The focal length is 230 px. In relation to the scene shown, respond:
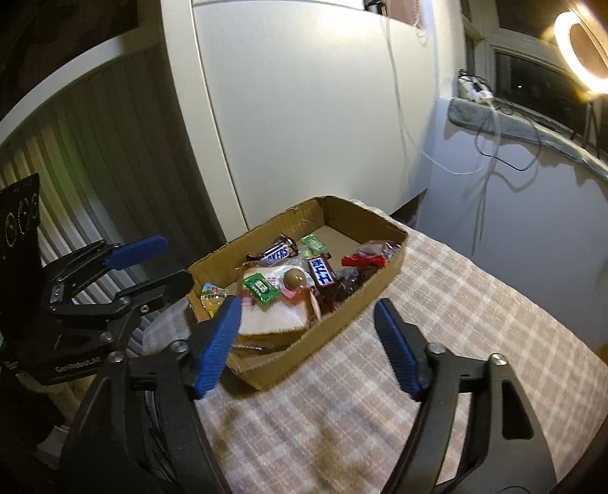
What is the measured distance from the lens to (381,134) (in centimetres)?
45.3

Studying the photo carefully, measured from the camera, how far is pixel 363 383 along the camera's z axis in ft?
0.66

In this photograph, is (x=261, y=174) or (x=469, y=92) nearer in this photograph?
(x=261, y=174)

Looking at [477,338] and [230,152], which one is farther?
[230,152]

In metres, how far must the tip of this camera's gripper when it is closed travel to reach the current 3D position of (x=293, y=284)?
0.12

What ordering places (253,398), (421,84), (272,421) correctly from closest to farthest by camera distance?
(272,421) → (253,398) → (421,84)

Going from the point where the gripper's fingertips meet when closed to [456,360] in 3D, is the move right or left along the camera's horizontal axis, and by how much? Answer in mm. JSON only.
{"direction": "right", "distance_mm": 54}

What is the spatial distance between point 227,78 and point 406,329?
12.30 inches

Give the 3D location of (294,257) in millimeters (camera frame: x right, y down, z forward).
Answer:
(-15, 24, 308)

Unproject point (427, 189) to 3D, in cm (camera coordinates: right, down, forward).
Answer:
(42.6, -17.7, 72.2)

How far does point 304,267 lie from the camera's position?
0.29m

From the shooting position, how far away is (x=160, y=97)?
256mm

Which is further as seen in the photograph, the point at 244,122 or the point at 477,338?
the point at 244,122

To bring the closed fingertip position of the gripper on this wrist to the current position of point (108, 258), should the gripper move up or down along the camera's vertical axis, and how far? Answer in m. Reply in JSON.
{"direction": "up", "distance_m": 0.022}

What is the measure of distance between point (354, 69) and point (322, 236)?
0.31 m

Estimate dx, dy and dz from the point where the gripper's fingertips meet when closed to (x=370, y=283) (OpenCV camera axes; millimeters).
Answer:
(67, 9, 106)

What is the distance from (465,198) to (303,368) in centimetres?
69.2

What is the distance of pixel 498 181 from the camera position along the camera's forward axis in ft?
1.57

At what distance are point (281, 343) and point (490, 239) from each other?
71.2cm

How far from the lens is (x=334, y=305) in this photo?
0.860 feet

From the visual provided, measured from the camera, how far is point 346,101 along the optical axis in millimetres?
357

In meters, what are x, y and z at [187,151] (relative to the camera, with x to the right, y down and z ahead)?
(-0.152, -0.115, 0.260)

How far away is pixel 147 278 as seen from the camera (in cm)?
41.1

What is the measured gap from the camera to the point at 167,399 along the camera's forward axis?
0.05 meters

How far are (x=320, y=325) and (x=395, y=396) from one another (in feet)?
0.37

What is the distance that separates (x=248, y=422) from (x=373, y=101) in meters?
0.54

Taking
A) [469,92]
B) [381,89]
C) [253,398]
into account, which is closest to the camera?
[253,398]
